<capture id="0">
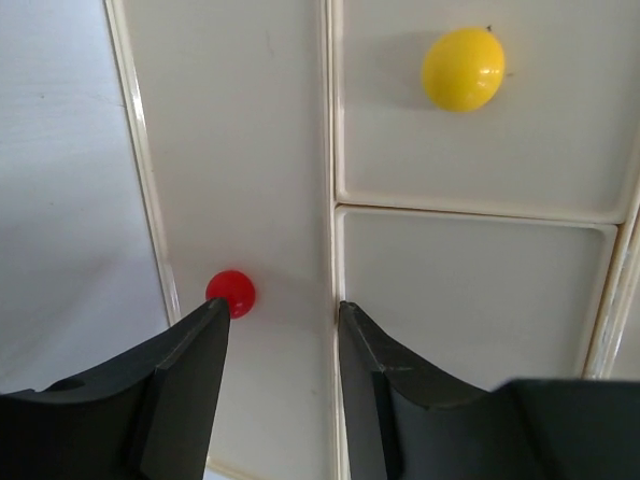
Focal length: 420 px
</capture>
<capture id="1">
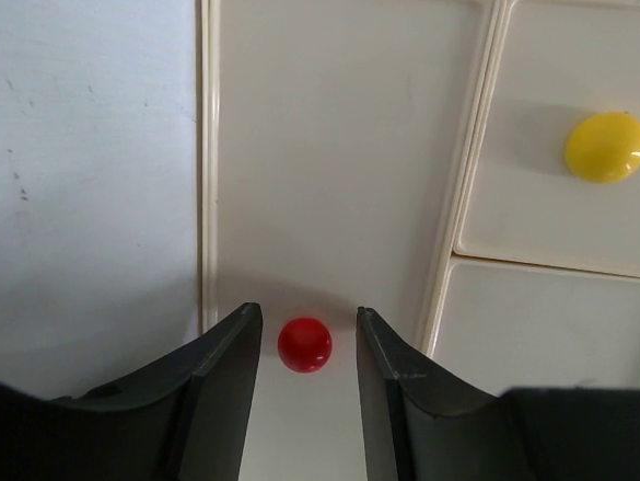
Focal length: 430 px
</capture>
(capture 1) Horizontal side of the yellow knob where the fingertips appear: left
